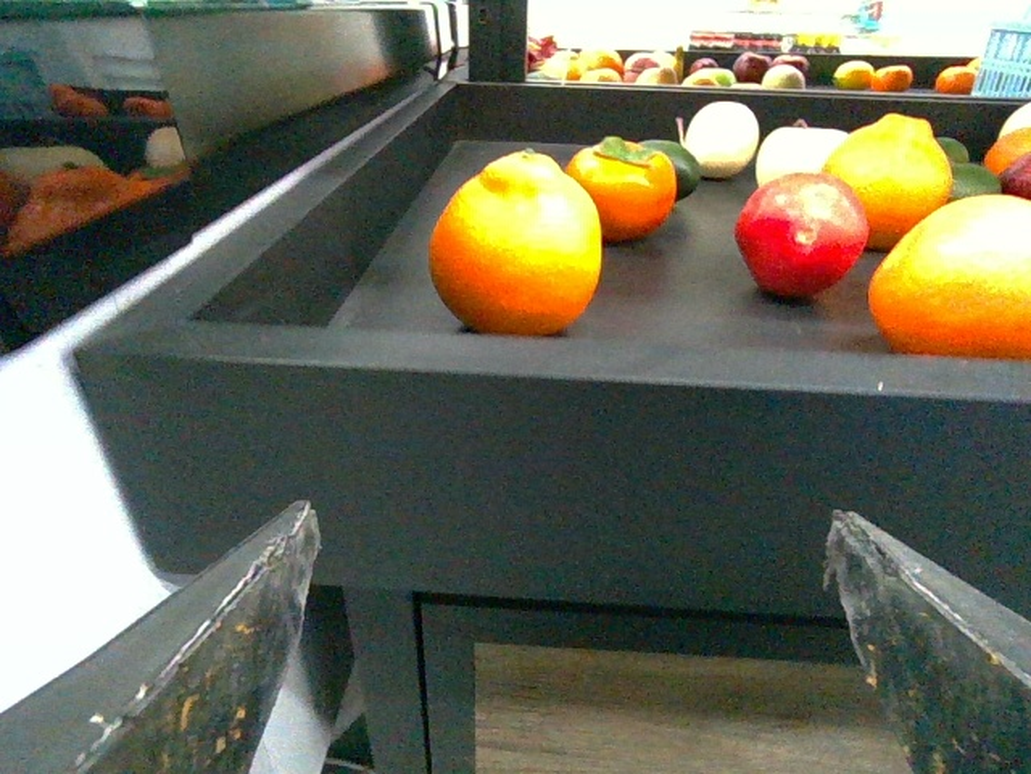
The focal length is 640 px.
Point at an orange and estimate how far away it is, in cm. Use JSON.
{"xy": [516, 242], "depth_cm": 28.5}
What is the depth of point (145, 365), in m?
0.180
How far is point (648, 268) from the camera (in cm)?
43.8
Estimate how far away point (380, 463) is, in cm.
18.8
